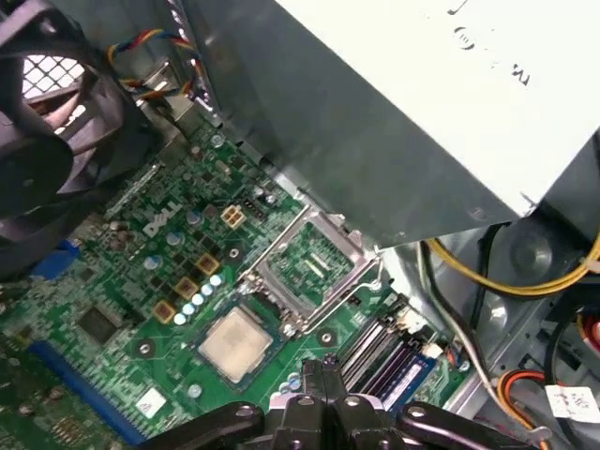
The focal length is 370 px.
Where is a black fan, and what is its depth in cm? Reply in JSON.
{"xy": [55, 122], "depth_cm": 13.3}
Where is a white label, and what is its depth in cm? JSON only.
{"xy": [421, 113], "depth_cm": 9.1}
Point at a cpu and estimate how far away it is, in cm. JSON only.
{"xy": [236, 340], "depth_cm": 21.1}
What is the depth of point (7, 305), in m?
0.211
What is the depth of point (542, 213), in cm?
24.7
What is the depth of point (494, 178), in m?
0.091
